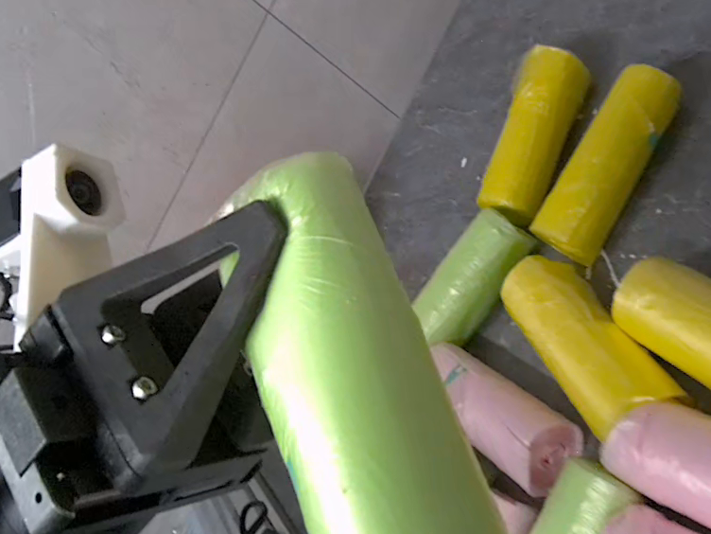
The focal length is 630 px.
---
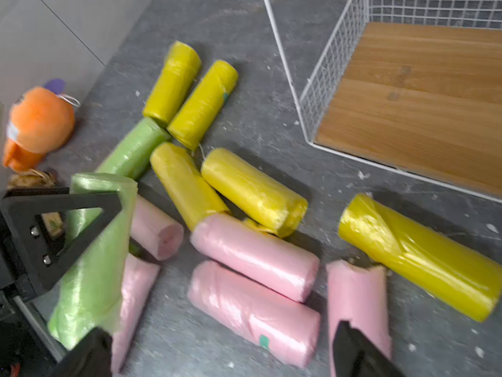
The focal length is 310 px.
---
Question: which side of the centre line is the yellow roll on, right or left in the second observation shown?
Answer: right

